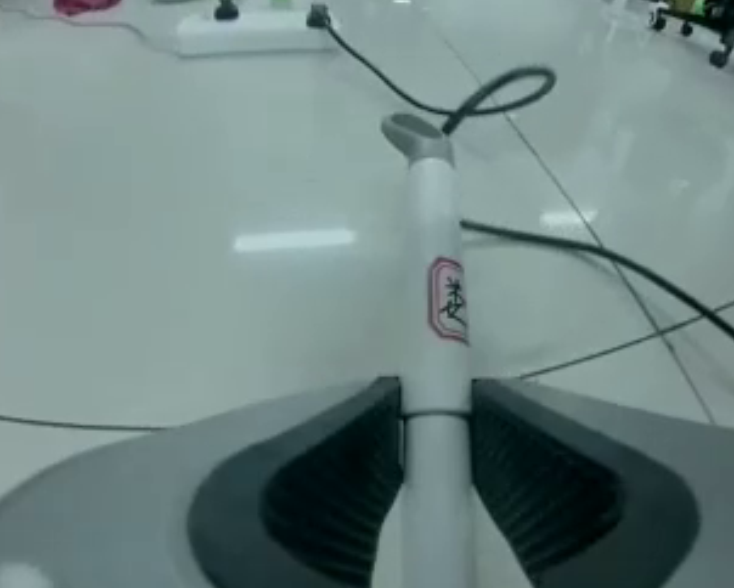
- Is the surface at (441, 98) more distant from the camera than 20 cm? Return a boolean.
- True
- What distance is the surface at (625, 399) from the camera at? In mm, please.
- 182 mm.
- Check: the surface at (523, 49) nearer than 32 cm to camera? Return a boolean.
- False
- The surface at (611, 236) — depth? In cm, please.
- 25.4 cm.
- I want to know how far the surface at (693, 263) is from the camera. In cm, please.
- 24.1 cm.
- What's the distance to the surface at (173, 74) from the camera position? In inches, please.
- 14.3 in.
